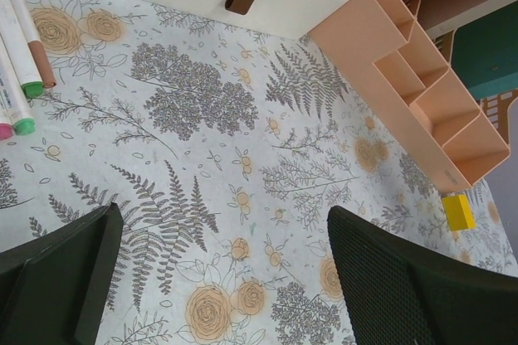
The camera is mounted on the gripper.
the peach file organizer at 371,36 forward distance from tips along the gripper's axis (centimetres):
30.5
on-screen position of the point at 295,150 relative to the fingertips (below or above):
above
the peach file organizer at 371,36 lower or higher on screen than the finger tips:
higher
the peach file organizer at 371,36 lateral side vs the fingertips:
right
